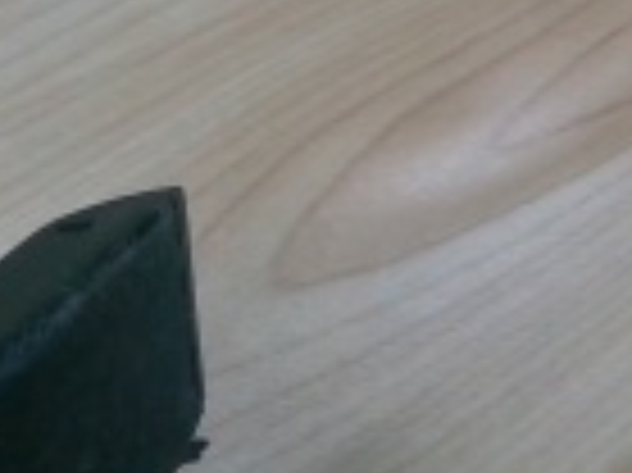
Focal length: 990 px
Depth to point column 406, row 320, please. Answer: 133 millimeters
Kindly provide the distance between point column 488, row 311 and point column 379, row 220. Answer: 21 millimeters
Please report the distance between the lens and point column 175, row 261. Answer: 92 millimeters
